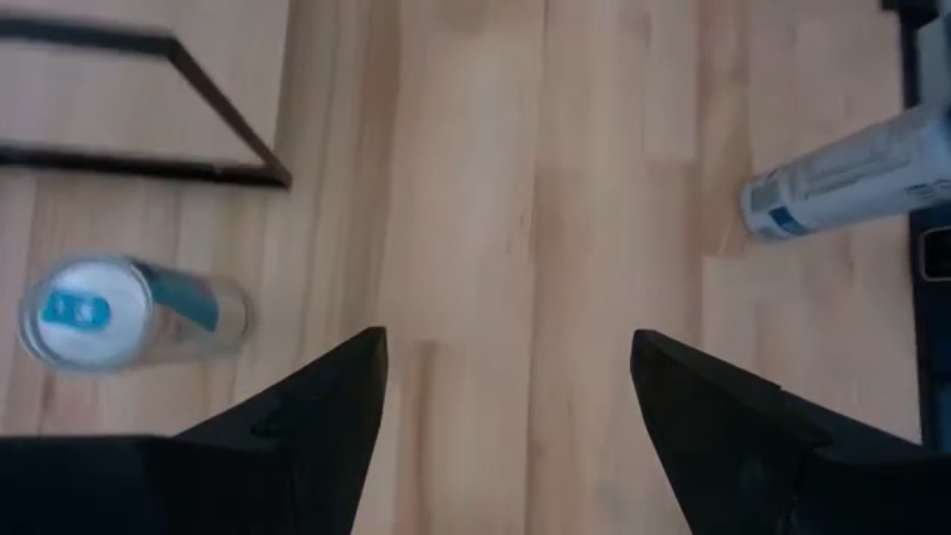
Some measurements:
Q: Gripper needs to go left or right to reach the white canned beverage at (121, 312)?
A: For alignment with the white canned beverage at (121, 312), the direction of travel is left.
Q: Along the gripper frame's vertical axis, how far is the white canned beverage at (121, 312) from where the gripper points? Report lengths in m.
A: The TCP, moving up or down in the gripper's own frame to center on the white canned beverage at (121, 312), needs to go 0.028 meters down.
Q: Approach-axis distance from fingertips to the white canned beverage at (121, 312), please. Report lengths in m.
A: The along-axis distance from the fingertips to the white canned beverage at (121, 312) works out to 0.083 meters.
